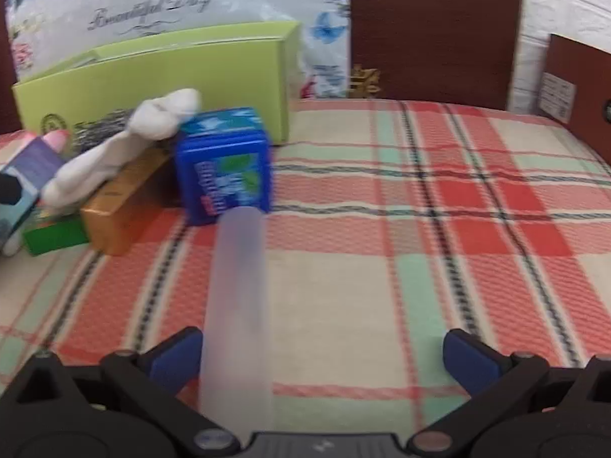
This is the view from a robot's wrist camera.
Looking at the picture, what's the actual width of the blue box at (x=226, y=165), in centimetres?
Around 5.4 centimetres, I'd say.

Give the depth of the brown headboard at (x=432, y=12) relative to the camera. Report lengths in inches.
Roughly 13.9 inches from the viewpoint.

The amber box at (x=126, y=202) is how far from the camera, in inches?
Looks like 7.6 inches.

